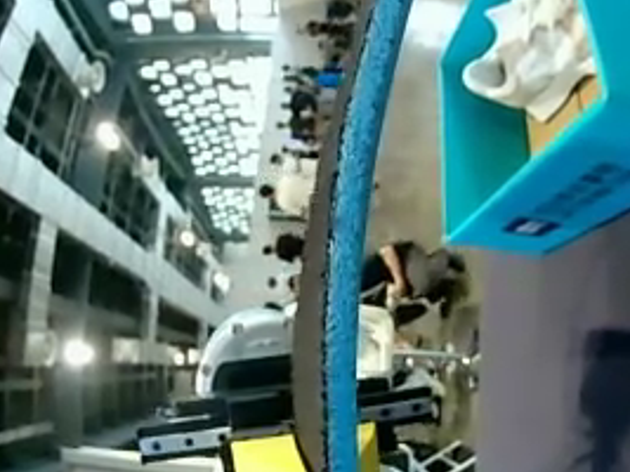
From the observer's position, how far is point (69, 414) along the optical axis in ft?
19.69

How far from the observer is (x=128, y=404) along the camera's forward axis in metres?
6.92

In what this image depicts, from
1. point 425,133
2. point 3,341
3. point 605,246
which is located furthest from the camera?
point 3,341

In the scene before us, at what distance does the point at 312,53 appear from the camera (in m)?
7.09

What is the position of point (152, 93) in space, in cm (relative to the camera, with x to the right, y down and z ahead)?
(-259.7, -238.4, 752.9)

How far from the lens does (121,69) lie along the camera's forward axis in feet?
23.94

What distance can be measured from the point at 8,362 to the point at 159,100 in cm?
452.4

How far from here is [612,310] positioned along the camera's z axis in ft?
1.49

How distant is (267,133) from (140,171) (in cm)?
209.4

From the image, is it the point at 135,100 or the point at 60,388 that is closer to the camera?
the point at 60,388

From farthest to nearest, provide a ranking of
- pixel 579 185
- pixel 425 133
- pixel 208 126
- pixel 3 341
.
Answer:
pixel 208 126 → pixel 3 341 → pixel 425 133 → pixel 579 185

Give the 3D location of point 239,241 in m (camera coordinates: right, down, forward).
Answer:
(-1.126, 0.069, 7.420)

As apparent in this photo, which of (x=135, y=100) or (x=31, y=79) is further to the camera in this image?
(x=135, y=100)

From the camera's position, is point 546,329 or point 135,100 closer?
point 546,329

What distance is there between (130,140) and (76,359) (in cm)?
346.1

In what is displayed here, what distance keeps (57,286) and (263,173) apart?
3.37 m

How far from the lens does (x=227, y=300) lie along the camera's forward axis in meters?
7.25

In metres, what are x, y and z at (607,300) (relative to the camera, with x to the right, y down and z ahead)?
(0.314, 0.057, 0.467)

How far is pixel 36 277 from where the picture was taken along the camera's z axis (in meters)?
5.67

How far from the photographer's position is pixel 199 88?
24.505 feet

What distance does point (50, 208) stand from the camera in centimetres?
574.1

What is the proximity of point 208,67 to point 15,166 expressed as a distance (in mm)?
3403

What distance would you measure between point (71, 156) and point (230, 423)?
7.07 metres
